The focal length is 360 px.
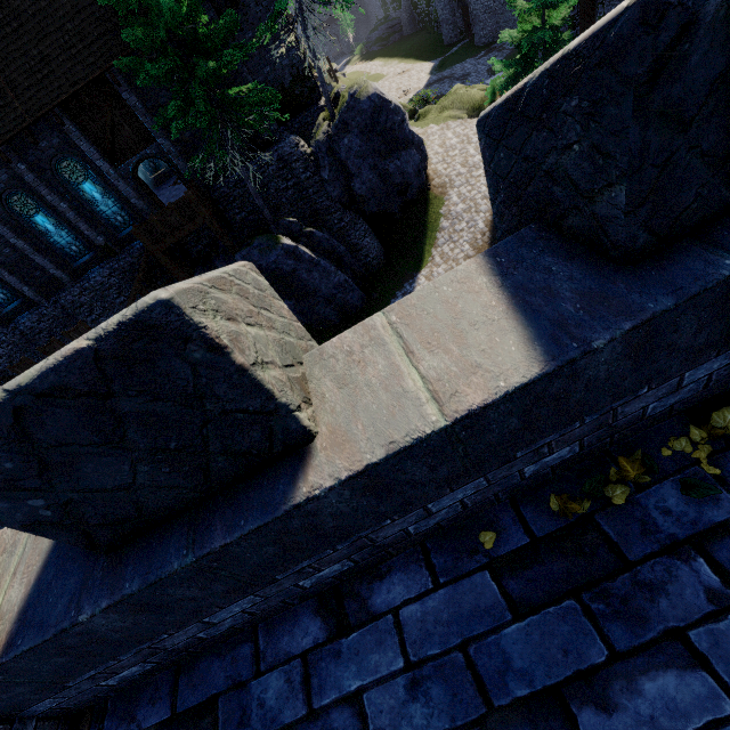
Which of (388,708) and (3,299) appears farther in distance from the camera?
(3,299)

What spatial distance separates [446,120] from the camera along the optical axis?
1001 inches

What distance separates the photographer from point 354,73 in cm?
5872

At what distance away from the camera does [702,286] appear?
1463 mm

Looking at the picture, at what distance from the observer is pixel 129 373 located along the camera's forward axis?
1.29 meters

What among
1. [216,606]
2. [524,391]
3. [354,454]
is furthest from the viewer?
[216,606]

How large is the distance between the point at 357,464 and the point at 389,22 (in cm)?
8437

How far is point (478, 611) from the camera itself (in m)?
1.99

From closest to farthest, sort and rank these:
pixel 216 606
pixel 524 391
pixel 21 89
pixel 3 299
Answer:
pixel 524 391 → pixel 216 606 → pixel 21 89 → pixel 3 299

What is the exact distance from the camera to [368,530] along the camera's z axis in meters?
2.02

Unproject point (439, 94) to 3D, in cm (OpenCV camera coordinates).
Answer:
(735, -2665, 3591)

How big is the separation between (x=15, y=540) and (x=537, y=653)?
3198 millimetres

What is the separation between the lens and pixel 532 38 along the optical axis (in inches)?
655

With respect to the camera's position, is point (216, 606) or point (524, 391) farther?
point (216, 606)

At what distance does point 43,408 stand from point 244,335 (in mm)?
735

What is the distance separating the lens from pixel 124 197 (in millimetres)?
18578

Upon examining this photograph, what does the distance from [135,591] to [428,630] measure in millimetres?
1529

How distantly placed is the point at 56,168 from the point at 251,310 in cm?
2256

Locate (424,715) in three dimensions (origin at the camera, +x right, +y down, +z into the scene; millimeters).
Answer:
(298, 1746, 1817)

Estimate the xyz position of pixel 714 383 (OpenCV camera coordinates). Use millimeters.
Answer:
(1962, 106, 2049)

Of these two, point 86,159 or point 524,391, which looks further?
point 86,159

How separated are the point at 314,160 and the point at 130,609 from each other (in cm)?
2088

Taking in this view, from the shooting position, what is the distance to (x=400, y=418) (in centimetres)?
169
